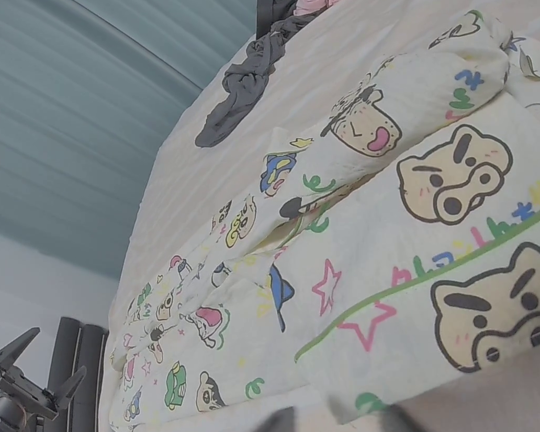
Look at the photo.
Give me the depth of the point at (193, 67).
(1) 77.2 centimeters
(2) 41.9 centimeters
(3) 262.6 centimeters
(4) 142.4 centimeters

(4) 142.4 centimeters

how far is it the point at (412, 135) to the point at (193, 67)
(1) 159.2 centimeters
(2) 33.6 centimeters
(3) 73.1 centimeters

(1) 159.2 centimeters

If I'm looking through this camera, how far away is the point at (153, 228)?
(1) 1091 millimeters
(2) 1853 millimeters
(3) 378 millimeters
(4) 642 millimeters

(4) 642 millimeters

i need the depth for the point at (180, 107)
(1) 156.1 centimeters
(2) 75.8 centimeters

(1) 156.1 centimeters

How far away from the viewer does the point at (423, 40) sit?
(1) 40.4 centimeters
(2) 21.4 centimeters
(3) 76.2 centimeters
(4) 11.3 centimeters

(2) 21.4 centimeters

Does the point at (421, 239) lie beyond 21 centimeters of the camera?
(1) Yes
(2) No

(2) No

